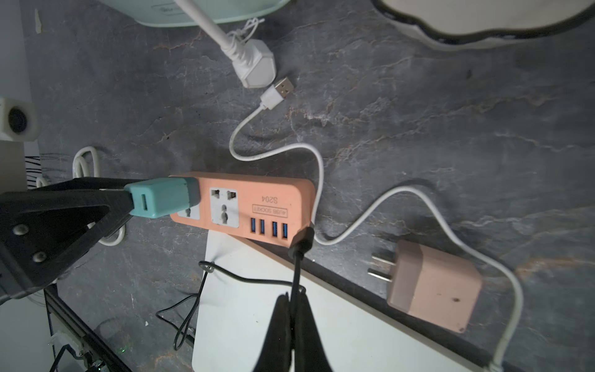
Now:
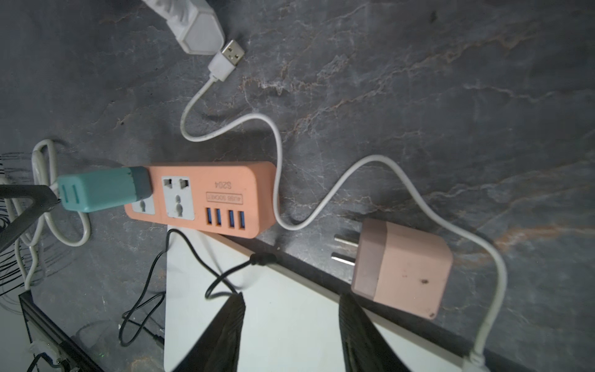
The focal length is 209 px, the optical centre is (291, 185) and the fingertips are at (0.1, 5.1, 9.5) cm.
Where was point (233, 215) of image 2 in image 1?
[277, 226]
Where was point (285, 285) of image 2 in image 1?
[321, 295]
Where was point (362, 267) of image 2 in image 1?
[398, 284]
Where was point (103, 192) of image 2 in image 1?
[166, 200]
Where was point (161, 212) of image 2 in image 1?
[206, 219]
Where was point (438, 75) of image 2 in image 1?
[472, 122]
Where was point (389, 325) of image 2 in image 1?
[417, 335]
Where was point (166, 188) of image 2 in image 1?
[213, 198]
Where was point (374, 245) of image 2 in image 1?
[411, 265]
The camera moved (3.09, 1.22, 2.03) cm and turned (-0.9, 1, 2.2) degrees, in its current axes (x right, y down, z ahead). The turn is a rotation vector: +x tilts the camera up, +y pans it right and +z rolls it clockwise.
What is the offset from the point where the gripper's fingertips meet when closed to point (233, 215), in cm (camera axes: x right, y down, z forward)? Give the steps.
Match in image 1: (277, 226)
Lens distortion: small
Without the rotation = (277, 226) rotated by (0.9, -1, -2.2) degrees = (275, 223)
Parallax in x = 275 − 233 = 42 px
Pixels from centre = 275 − 291 = -16 px
Depth = (focal length × move right − pixels from centre × move ahead) / parallax = (209 × 3.09 − (-16) × 2.03) / 42 = (645.81 − (-32.48)) / 42 = 678.29 / 42 = 16.1 cm
Right of the camera = (x − centre x) × depth / focal length = (233 − 291) × 16.1 / 209 = -4.5 cm
Down from the camera = (y − centre y) × depth / focal length = (215 − 185) × 16.1 / 209 = 2.3 cm
Offset = (right, down, depth) − fingertips = (-4.5, 2.3, 16.1) − (0.1, 5.1, 9.5) = (-4.6, -2.8, 6.6) cm
If I closed now, would that point be between the fingertips? no
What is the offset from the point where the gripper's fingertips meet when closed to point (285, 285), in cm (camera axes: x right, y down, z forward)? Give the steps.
Match in image 1: (321, 295)
Lens distortion: small
Without the rotation = (321, 295) rotated by (0.9, -1, -2.2) degrees = (321, 289)
Parallax in x = 321 − 285 = 36 px
Pixels from centre = 321 − 291 = 30 px
Depth = (focal length × move right − pixels from centre × move ahead) / parallax = (209 × 3.09 − 30 × 2.03) / 36 = (645.81 − 60.9) / 36 = 584.91 / 36 = 16.2 cm
Right of the camera ≈ -0.5 cm
Down from the camera ≈ 7.3 cm
Offset = (right, down, depth) − fingertips = (-0.5, 7.3, 16.2) − (0.1, 5.1, 9.5) = (-0.6, 2.2, 6.7) cm
If I closed now, would that point be between the fingertips? no
